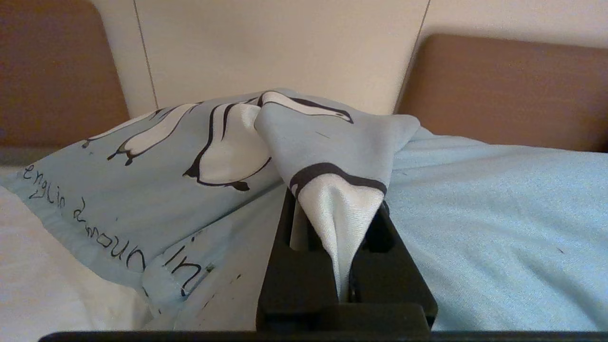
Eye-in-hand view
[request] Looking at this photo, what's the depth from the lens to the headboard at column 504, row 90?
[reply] Roughly 25.7 in.
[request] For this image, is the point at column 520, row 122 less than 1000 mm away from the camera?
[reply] Yes.
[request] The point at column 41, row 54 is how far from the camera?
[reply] Roughly 21.8 in.
